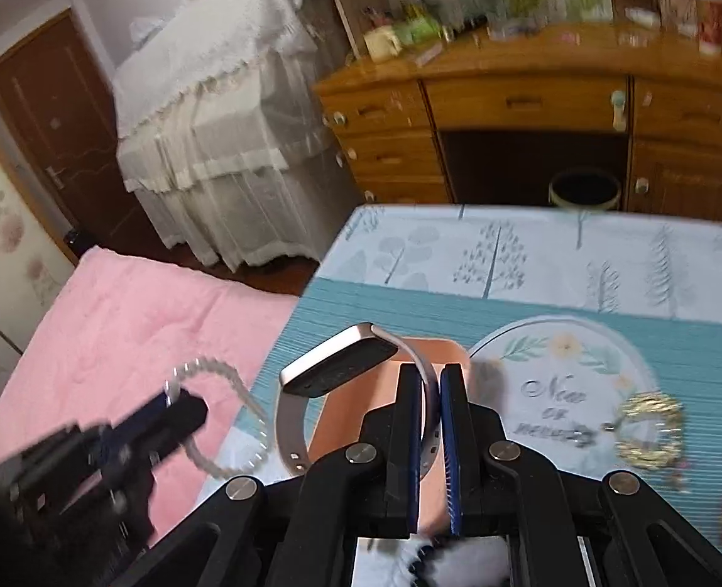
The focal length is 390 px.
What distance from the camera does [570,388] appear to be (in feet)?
1.017

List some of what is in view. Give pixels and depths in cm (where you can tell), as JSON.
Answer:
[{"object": "tray", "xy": [334, 436], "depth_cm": 34.8}, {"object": "gold chain bracelet", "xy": [648, 427]}, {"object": "black bead bracelet", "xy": [459, 574]}, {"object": "pink-strapped watch", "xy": [340, 361], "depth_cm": 12.8}]

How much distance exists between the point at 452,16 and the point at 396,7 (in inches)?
8.33

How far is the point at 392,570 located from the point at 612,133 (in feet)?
2.960

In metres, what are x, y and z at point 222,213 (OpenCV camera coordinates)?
(-0.588, -0.324, 1.522)

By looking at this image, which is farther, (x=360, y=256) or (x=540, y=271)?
(x=360, y=256)

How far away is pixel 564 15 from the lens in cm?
87.8

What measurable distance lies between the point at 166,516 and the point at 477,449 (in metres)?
0.700

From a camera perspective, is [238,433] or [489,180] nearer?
[238,433]

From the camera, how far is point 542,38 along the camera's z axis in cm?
74.9

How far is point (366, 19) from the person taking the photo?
1.059m

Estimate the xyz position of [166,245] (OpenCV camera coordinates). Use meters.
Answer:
(-1.289, -0.300, 2.292)

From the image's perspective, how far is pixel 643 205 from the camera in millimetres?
757

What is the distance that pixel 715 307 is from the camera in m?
0.277

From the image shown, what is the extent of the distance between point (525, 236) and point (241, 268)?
1527 millimetres

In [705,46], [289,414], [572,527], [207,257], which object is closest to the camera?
[572,527]

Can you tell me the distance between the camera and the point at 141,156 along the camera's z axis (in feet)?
5.307

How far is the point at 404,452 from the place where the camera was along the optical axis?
0.080 meters
